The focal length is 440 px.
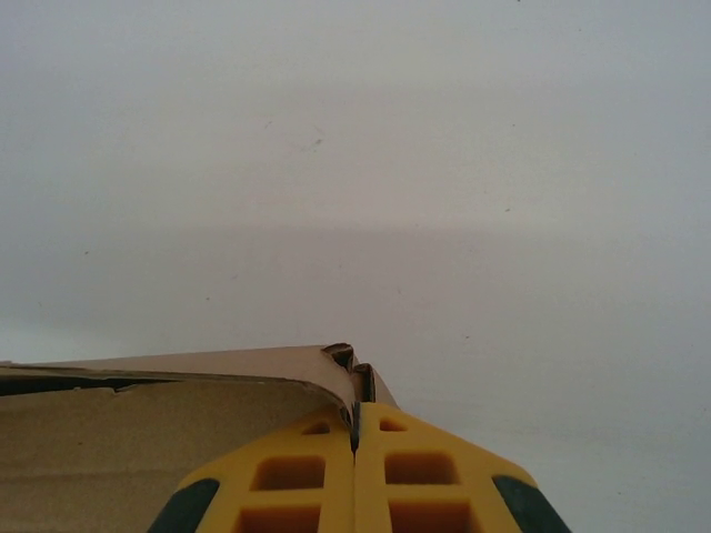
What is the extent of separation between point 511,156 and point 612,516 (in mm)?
177

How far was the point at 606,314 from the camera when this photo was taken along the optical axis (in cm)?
20.0

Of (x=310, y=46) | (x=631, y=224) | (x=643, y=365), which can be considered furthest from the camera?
(x=310, y=46)

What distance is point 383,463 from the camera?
0.220 ft

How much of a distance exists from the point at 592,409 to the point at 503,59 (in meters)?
0.21

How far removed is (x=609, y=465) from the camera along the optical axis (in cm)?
17.6

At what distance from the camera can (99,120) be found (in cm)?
30.4

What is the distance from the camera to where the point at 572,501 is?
0.17m

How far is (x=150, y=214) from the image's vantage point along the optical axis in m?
0.26

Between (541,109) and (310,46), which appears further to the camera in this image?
(310,46)

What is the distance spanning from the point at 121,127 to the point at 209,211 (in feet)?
0.35

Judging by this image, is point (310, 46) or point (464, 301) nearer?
point (464, 301)

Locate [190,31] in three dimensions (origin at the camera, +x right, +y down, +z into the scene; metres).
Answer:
(-0.128, -0.180, 0.330)

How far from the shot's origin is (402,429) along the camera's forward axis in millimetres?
79

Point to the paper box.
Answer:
(133, 416)

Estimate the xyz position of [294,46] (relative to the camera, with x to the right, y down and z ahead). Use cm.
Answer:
(-4.5, -15.6, 30.5)

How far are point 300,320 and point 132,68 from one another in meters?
0.25

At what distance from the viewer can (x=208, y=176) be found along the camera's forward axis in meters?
0.27
